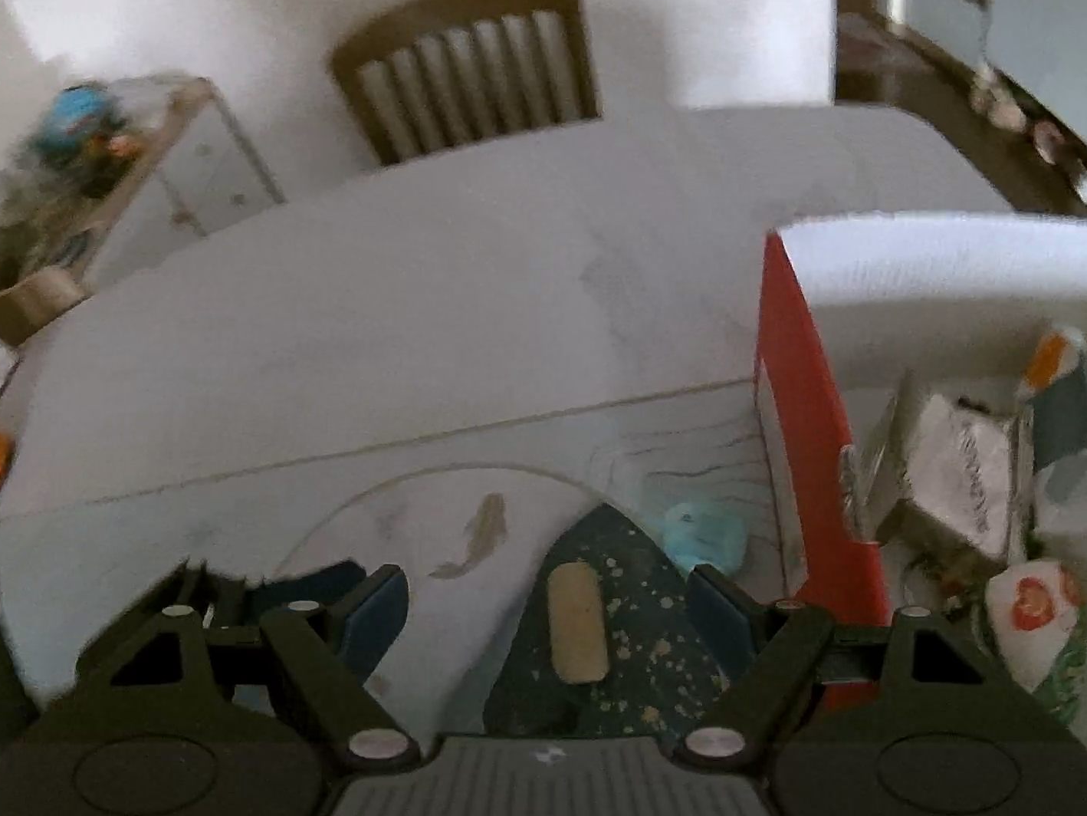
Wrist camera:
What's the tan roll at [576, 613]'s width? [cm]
2.3 cm wide.
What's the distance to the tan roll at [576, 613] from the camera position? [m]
It's roughly 0.226 m from the lens.
